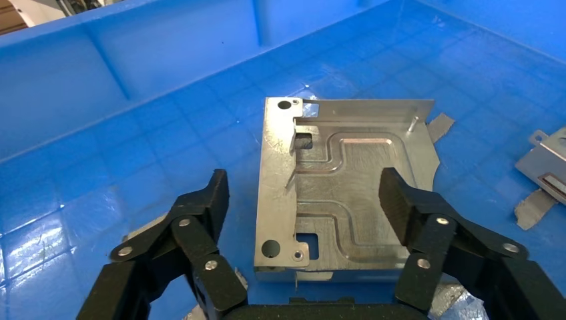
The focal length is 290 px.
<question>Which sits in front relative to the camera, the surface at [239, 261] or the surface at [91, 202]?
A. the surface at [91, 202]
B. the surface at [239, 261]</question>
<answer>B.</answer>
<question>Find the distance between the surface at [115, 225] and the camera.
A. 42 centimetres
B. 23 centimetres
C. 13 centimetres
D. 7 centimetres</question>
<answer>B.</answer>
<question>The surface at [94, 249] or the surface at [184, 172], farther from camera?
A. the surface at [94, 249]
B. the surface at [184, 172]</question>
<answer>B.</answer>
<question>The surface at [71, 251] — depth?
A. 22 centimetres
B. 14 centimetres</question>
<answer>A.</answer>
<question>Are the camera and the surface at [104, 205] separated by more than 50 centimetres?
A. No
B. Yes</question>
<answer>A.</answer>
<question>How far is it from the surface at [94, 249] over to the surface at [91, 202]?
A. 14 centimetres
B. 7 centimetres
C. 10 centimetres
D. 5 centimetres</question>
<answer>D.</answer>
